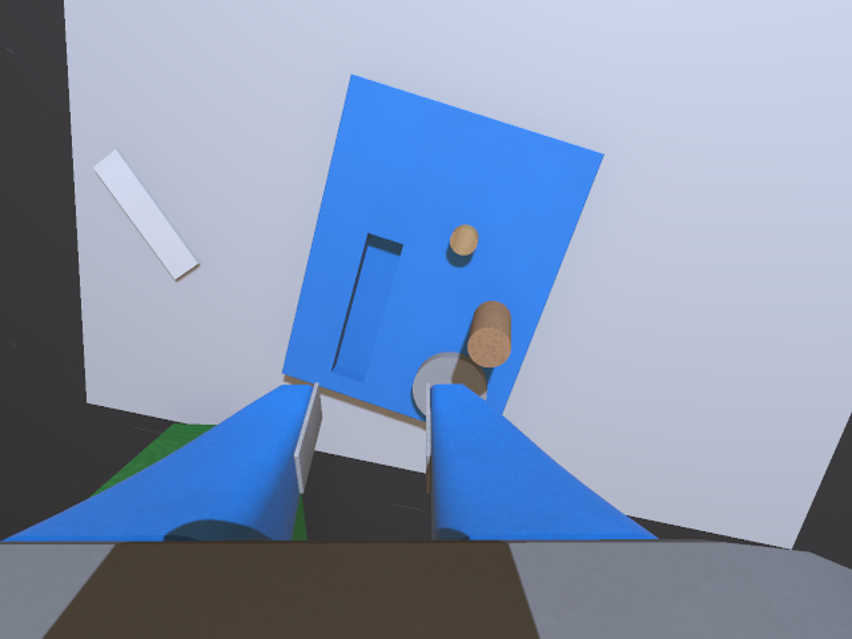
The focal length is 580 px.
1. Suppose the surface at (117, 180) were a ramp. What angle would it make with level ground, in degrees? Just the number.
0
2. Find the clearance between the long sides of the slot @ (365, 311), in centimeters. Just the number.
2.0
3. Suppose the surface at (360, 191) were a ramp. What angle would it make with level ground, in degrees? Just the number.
0
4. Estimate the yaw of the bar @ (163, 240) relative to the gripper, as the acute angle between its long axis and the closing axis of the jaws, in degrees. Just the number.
58
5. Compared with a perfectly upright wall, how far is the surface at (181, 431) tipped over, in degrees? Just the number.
0
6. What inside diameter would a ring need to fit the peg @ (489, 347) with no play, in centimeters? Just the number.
2.0
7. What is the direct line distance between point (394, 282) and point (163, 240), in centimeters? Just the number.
13.7
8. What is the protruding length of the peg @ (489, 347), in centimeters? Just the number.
4.3
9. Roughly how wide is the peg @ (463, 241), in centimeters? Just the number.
1.4
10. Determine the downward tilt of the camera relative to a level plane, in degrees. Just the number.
70
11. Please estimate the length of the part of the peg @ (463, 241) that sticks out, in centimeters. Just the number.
1.0
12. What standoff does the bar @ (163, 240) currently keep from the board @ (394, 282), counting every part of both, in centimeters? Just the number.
6.4
